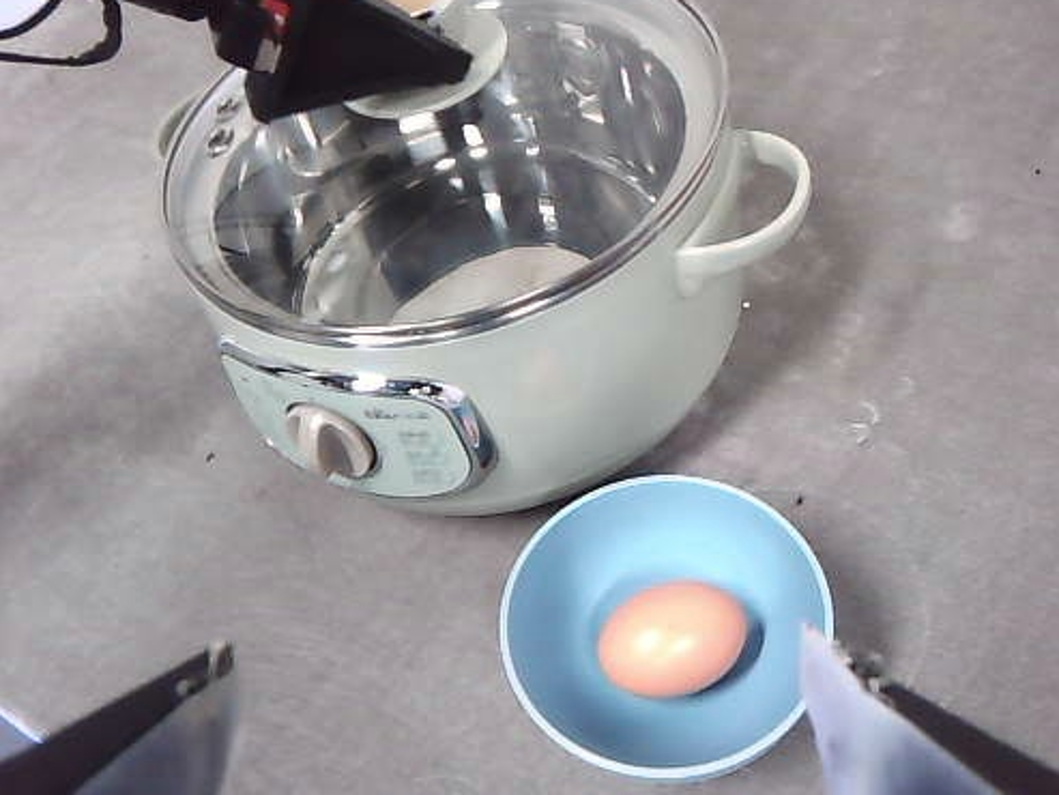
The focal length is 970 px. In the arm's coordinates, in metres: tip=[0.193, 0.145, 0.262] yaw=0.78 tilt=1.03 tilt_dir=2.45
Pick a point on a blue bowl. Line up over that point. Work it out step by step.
Blue bowl: pixel (557, 703)
Spot straight below the gripper: below the picture
Gap right in the picture ≈ -0.022 m
Gap up in the picture ≈ 0.094 m
Picture right, in the arm's axes = (cos(yaw), sin(yaw)) = (cos(0.78), sin(0.78)) = (0.711, 0.703)
Picture up, in the arm's axes = (-sin(yaw), cos(yaw)) = (-0.703, 0.711)
Move = gap right × picture right + gap up × picture up = -0.022 × (0.711, 0.703) + 0.094 × (-0.703, 0.711) = (-0.082, 0.051) m
Target = tip + move = (0.193, 0.145) + (-0.082, 0.051) = (0.111, 0.196) m
Distance to move = √((-0.082)² + 0.051²) = 0.097 m
Lined up before the move (within 0.02 m)? 0.097 ≥ 0.02, so no
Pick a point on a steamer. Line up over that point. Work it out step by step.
Steamer: pixel (557, 381)
Spot straight below the gripper: below the picture
Gap right in the picture ≈ -0.012 m
Gap up in the picture ≈ 0.191 m
Picture right, in the arm's axes = (cos(yaw), sin(yaw)) = (cos(0.78), sin(0.78)) = (0.711, 0.703)
Picture up, in the arm's axes = (-sin(yaw), cos(yaw)) = (-0.703, 0.711)
Move = gap right × picture right + gap up × picture up = -0.012 × (0.711, 0.703) + 0.191 × (-0.703, 0.711) = (-0.143, 0.127) m
Target = tip + move = (0.193, 0.145) + (-0.143, 0.127) = (0.050, 0.272) m
Distance to move = √((-0.143)² + 0.127²) = 0.191 m
Lined up before the move (within 0.02 m)? 0.191 ≥ 0.02, so no
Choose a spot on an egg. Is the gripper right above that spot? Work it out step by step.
Egg: pixel (669, 639)
Spot straight below the gripper: below the picture
Gap right in the picture ≈ 0.021 m
Gap up in the picture ≈ 0.114 m
Picture right, in the arm's axes = (cos(yaw), sin(yaw)) = (cos(0.78), sin(0.78)) = (0.711, 0.703)
Picture up, in the arm's axes = (-sin(yaw), cos(yaw)) = (-0.703, 0.711)
Move = gap right × picture right + gap up × picture up = 0.021 × (0.711, 0.703) + 0.114 × (-0.703, 0.711) = (-0.065, 0.096) m
Target = tip + move = (0.193, 0.145) + (-0.065, 0.096) = (0.128, 0.241) m
Distance to move = √((-0.065)² + 0.096²) = 0.116 m
Lined up (within 0.02 m)? 0.116 ≥ 0.02, so no
